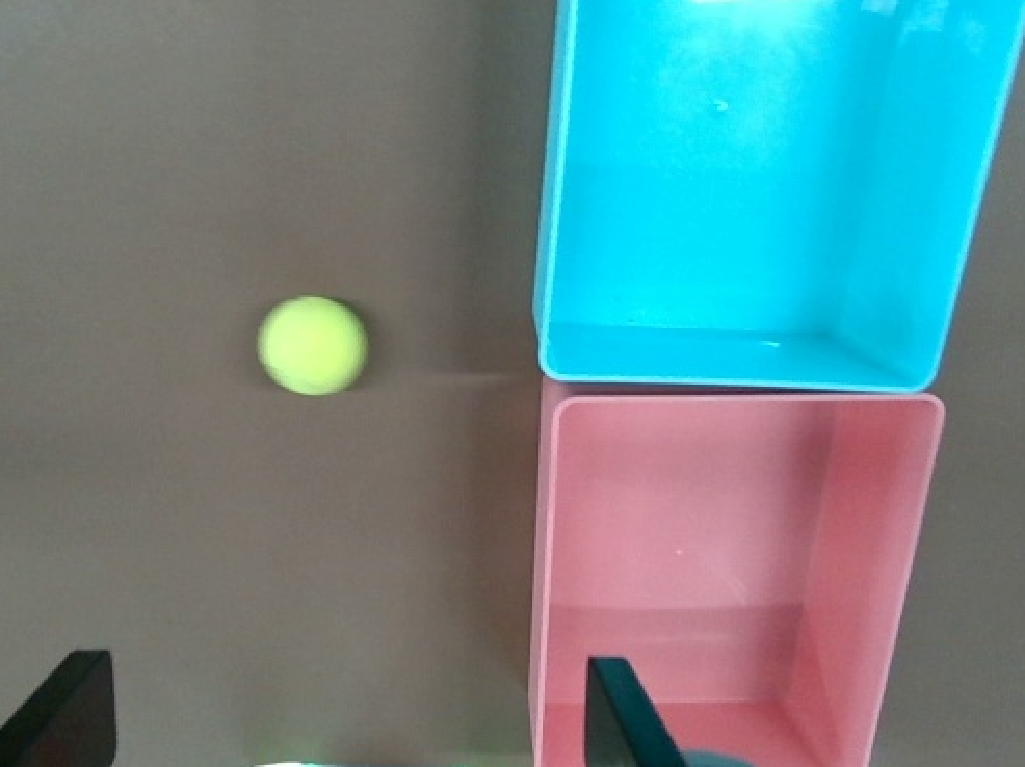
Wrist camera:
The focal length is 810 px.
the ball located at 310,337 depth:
54.0 cm.
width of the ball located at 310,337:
7.5 cm.
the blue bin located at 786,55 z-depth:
51.9 cm.
